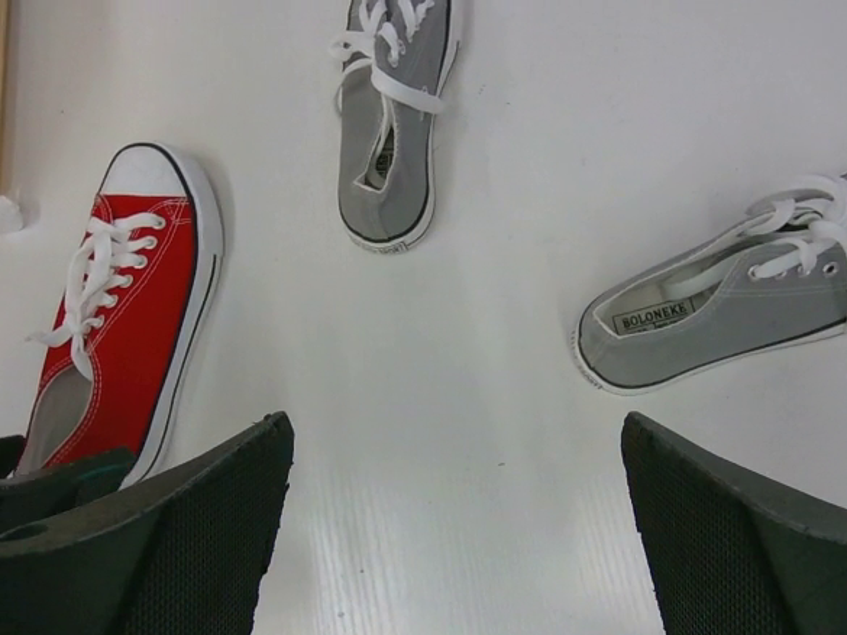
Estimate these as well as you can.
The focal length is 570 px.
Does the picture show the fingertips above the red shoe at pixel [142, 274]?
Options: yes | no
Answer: no
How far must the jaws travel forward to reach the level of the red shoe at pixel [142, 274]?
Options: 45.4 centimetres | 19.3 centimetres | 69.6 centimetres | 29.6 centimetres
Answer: 19.3 centimetres
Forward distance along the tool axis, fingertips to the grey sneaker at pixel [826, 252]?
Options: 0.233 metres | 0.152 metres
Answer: 0.152 metres
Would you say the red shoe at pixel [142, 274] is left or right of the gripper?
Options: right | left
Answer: left
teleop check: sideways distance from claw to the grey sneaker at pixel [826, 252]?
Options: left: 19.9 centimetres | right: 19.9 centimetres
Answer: right: 19.9 centimetres
